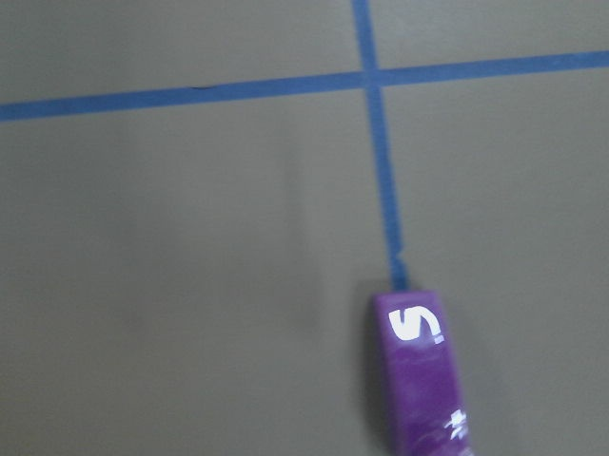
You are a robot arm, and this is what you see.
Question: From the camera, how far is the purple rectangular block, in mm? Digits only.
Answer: 215

